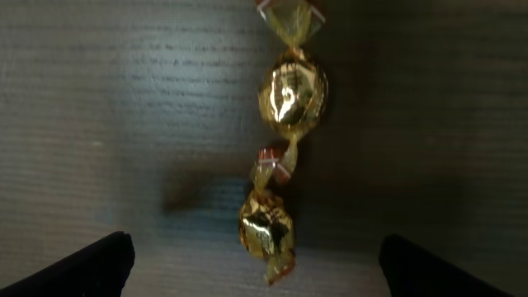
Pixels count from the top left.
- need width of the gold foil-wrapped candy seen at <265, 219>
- Best guess: 1.9 centimeters.
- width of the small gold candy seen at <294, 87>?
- 2.4 centimeters or so.
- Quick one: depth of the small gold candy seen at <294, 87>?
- Close to 8.4 centimeters.
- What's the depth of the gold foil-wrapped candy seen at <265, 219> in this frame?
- Depth: 9.6 centimeters.
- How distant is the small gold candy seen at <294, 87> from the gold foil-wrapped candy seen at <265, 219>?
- Estimated: 4.7 centimeters.
